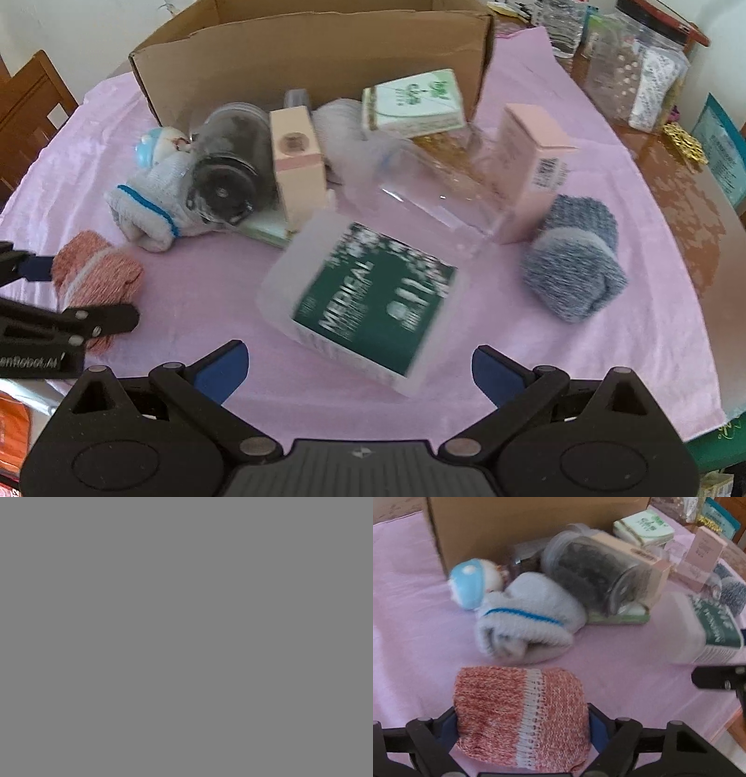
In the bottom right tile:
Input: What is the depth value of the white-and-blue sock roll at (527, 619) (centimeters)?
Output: Roughly 16.5 centimeters from the viewpoint.
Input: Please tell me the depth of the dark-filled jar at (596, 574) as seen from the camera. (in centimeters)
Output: Close to 16.5 centimeters.
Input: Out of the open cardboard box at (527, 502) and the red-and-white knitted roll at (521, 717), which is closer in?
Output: The closer one is the red-and-white knitted roll.
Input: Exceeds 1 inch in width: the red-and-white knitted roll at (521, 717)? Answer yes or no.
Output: yes
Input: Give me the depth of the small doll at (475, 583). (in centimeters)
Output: About 19.3 centimeters from the camera.
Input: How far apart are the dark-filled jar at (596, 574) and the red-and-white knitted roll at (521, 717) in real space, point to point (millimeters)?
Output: About 113 millimeters, straight-line.
